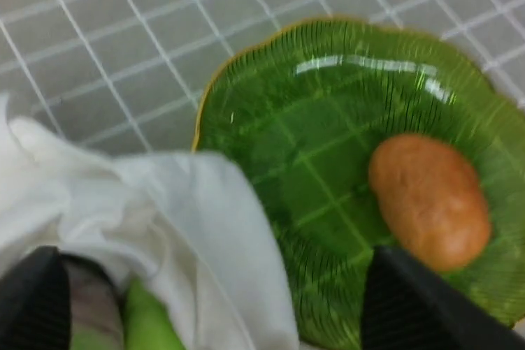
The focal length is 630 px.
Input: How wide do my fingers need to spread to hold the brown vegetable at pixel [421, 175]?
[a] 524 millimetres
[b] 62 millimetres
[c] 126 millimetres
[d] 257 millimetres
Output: b
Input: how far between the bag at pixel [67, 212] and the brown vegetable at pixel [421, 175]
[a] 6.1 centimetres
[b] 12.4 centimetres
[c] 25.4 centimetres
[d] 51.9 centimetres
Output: c
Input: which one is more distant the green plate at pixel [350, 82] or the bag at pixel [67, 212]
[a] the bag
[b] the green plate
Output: b
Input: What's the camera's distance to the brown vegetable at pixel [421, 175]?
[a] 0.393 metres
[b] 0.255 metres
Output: a
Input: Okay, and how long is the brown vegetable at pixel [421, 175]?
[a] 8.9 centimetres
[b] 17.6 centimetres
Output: a
